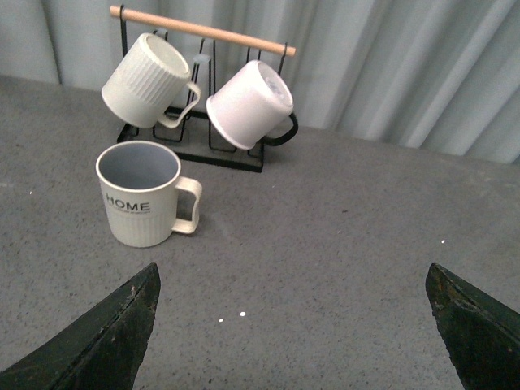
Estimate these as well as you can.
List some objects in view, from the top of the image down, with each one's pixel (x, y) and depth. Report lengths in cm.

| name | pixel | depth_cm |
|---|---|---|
| white mug | [148, 79] | 39.4 |
| white mug | [255, 100] | 40.4 |
| black mug rack | [196, 140] | 54.2 |
| white mug | [140, 181] | 39.6 |

